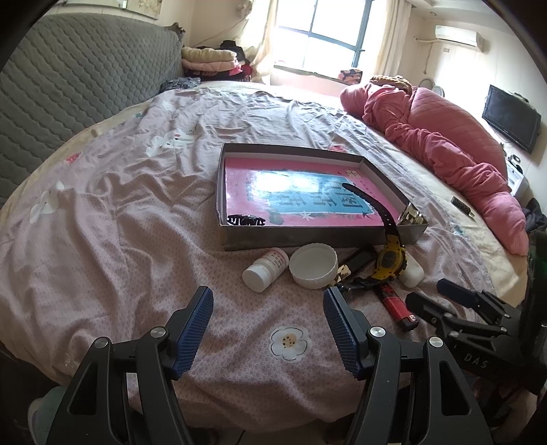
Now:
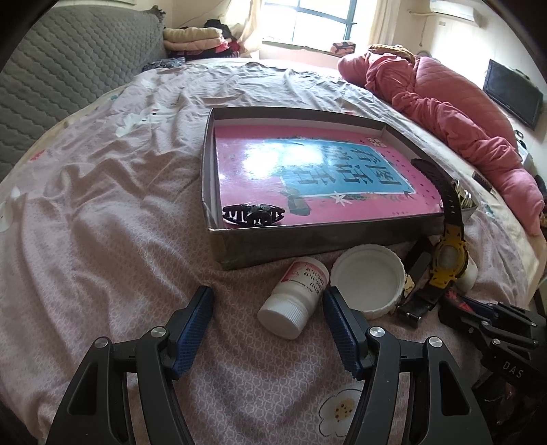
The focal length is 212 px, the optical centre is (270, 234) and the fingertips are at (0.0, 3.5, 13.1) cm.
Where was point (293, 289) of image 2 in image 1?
[265, 263]
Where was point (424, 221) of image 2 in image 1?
[369, 233]
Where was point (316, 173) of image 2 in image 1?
[293, 197]
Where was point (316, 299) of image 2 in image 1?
[278, 271]
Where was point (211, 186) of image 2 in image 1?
[221, 202]
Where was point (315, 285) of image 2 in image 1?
[277, 262]
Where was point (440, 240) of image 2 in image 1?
[384, 248]
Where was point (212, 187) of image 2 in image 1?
[222, 203]
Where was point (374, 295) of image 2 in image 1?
[314, 272]
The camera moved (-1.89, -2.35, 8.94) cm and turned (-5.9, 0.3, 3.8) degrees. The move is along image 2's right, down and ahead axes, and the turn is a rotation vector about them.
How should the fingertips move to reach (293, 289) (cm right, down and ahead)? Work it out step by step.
Match in image 1: (265, 263)
Lens distortion: too large to triangulate
Depth by eye: about 10.8 cm
Right of the camera = (x - centre x) * depth / focal length = (293 - 270) * 10.8 / 212 = 1.2 cm
Down from the camera = (y - centre y) * depth / focal length = (289 - 234) * 10.8 / 212 = 2.8 cm
From the fingertips = (right, down, depth) - fingertips = (1.2, 2.8, 10.8) - (0.0, 3.5, 13.1) = (1.2, -0.7, -2.3) cm
Between the fingers? maybe
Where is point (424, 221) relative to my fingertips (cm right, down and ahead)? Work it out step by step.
Match in image 1: (369, 233)
Lens distortion: too large to triangulate
Depth by eye: about 14.0 cm
Right of the camera: about 12.7 cm
Down from the camera: about -1.1 cm
From the fingertips = (right, down, depth) - fingertips = (12.7, -1.1, 14.0) - (0.0, 3.5, 13.1) = (12.7, -4.6, 0.9) cm
Between the fingers? no
